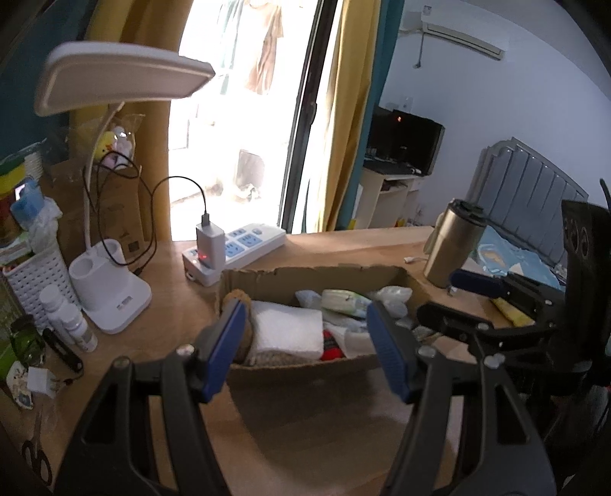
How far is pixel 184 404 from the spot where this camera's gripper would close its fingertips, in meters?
0.088

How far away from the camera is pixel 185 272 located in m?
0.340

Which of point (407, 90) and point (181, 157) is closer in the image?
point (181, 157)

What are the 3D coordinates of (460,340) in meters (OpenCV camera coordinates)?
(0.096, 0.058, 0.112)

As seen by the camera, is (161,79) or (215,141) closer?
(161,79)

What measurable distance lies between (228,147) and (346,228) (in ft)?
3.086

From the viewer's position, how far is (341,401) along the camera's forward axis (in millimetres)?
215

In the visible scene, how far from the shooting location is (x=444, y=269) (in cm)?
38.8

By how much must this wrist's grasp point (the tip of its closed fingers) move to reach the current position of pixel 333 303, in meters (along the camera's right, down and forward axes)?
(0.035, 0.031, 0.138)

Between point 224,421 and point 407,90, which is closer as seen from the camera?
point 224,421

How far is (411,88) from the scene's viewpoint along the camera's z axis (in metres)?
1.568

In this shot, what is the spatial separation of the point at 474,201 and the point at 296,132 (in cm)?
168.0

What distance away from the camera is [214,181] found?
5.036 feet

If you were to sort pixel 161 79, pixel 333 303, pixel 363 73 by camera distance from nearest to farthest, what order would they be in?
pixel 161 79 < pixel 333 303 < pixel 363 73

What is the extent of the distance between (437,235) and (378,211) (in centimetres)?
112.9

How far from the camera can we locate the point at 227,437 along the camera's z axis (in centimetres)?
16.0

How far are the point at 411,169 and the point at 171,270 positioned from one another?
1.652 metres

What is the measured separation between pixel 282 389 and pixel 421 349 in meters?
0.197

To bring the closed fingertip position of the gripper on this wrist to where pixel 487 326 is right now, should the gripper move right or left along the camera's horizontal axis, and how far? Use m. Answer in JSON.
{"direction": "right", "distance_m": 0.107}

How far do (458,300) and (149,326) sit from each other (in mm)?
523

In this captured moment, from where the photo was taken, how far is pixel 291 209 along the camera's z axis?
140.7 centimetres

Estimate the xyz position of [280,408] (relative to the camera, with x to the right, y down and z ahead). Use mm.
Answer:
(-23, 167, 200)

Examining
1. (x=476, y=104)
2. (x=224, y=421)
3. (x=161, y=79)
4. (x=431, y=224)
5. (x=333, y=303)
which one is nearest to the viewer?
(x=161, y=79)

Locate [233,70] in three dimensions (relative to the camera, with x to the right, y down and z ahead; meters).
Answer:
(-0.425, -1.067, 1.080)

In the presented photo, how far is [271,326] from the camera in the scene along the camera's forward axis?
0.749 feet

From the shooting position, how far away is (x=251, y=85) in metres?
1.227

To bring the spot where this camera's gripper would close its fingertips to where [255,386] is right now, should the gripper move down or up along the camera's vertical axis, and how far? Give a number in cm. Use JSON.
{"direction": "down", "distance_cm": 11.4}
